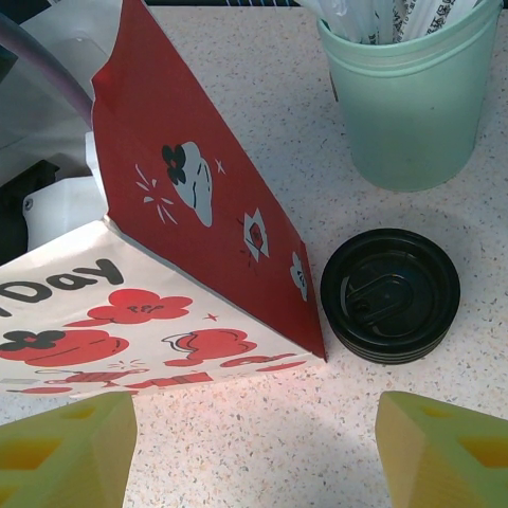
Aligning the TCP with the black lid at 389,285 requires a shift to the right.
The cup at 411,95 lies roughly 24cm from the fingertips.
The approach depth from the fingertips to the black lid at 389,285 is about 19cm.
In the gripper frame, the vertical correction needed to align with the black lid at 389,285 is 8cm down.
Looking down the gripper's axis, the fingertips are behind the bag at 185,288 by 6cm.
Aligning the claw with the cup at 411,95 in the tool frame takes 10cm right and 5cm up.
